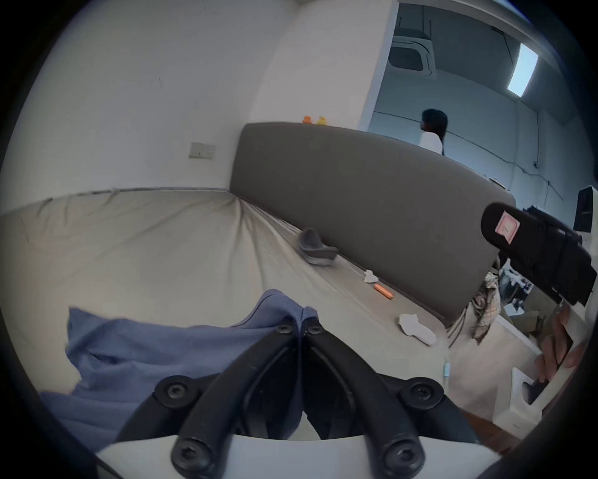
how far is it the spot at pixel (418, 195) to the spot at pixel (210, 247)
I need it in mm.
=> roughly 663 millimeters
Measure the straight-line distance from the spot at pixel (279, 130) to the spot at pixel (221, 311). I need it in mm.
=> roughly 871 millimeters
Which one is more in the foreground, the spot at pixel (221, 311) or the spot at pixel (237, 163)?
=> the spot at pixel (221, 311)
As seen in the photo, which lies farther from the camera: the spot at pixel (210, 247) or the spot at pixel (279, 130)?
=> the spot at pixel (279, 130)
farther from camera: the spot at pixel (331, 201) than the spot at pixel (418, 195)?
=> yes
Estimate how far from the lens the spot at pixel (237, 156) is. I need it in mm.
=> roughly 1072 millimeters
